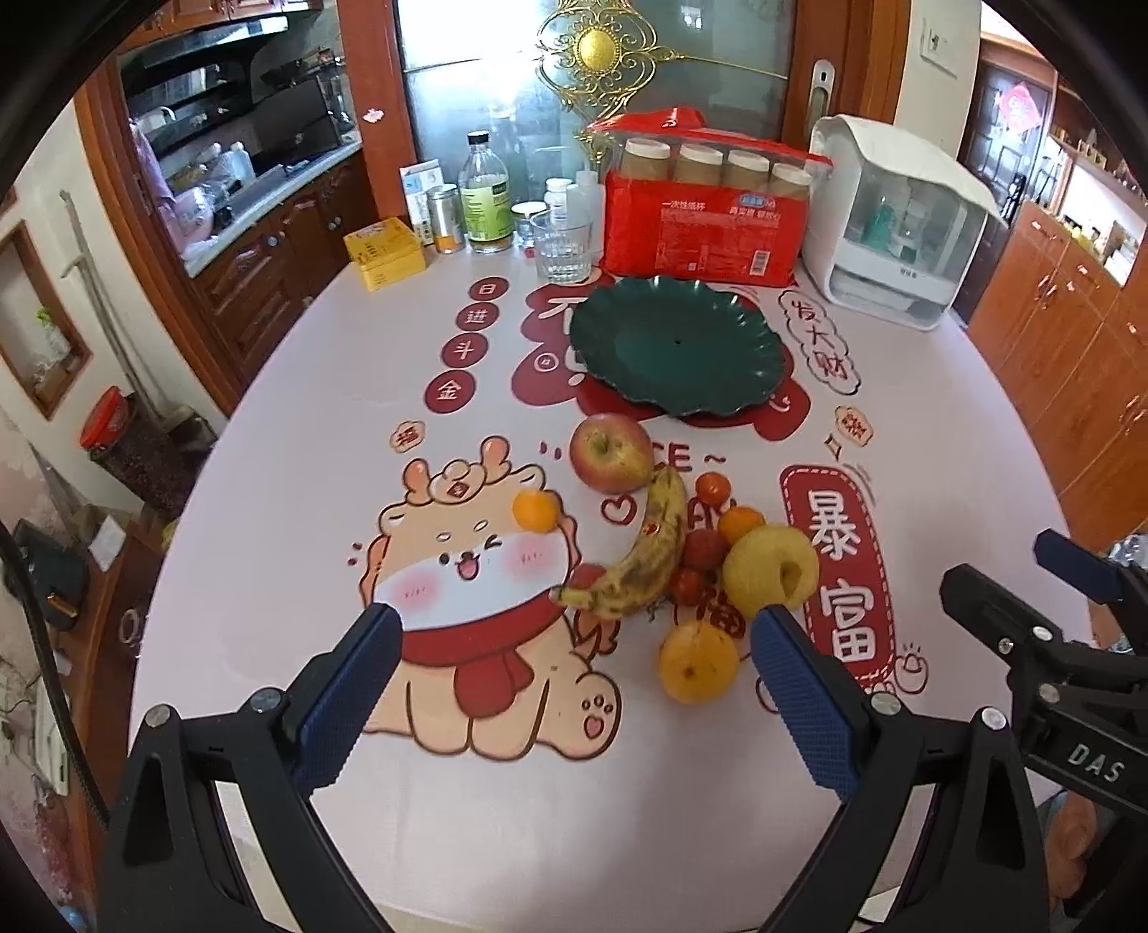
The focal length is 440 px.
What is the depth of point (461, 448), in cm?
39.5
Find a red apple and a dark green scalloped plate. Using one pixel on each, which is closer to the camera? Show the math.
Red apple: pixel (611, 451), depth ≈ 32.7 cm
Dark green scalloped plate: pixel (683, 348), depth ≈ 45.8 cm
Compare the depths: 32.7 < 45.8
Closer to the camera: red apple
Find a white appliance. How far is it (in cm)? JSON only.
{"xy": [898, 218], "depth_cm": 40.1}
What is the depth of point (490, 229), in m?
0.573
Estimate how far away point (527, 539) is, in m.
0.344
